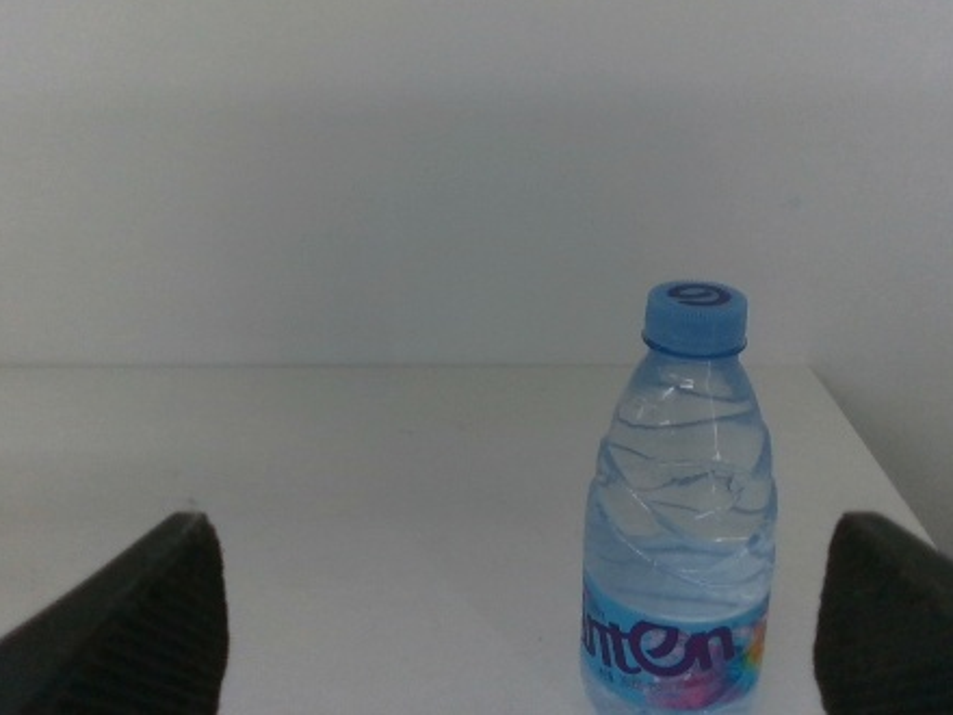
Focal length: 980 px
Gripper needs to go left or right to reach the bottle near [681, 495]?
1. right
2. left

1

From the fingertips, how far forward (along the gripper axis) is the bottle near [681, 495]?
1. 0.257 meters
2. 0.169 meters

2

